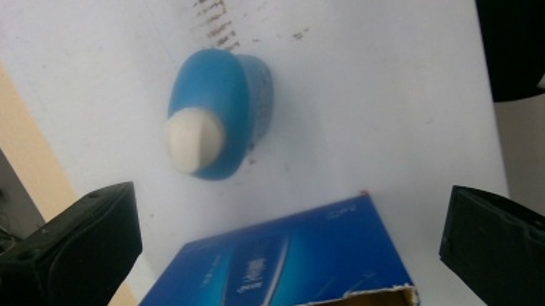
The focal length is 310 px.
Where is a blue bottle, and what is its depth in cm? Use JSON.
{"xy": [221, 101], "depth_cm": 18.0}
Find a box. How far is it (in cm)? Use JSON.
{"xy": [298, 278], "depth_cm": 25.3}
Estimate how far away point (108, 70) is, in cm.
35.8
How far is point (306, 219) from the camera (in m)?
0.352
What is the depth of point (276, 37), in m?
0.321
